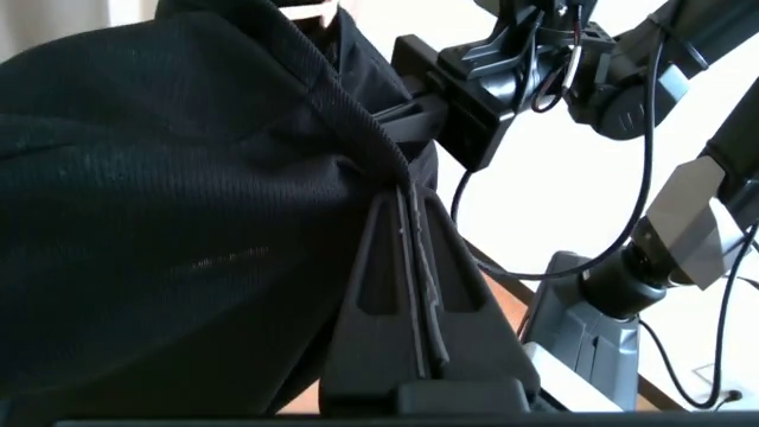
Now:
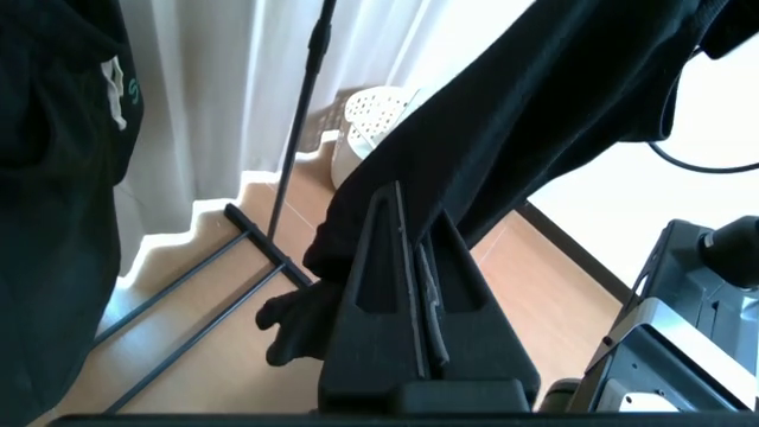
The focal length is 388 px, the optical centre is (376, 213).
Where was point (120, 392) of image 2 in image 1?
out of view
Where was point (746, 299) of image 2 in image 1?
[624, 331]
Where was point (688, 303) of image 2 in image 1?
[568, 342]
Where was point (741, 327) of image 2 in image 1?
[620, 363]
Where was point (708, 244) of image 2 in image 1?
[586, 277]
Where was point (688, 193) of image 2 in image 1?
[592, 215]
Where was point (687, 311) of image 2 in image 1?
[566, 352]
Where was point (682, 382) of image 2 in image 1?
out of view
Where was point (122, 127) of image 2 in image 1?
out of view
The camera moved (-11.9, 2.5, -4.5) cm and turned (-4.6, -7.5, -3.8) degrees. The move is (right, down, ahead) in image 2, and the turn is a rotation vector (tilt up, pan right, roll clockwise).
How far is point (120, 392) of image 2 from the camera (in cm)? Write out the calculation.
Match in image 1: out of view, so can't triangulate
Depth by eye ≈ 97.3 cm
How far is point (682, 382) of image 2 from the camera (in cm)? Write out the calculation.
Match in image 1: out of view, so can't triangulate
Depth by eye ≈ 44.7 cm
